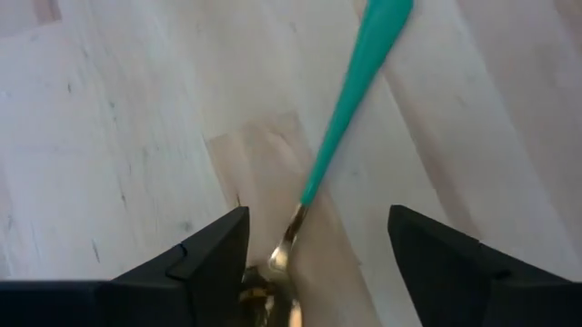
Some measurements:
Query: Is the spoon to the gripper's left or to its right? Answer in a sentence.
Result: In the photo, the spoon is found to the left of the gripper.
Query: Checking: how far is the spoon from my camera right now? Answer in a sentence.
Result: From the viewpoint of this photo, the spoon is 12.2 centimeters away.
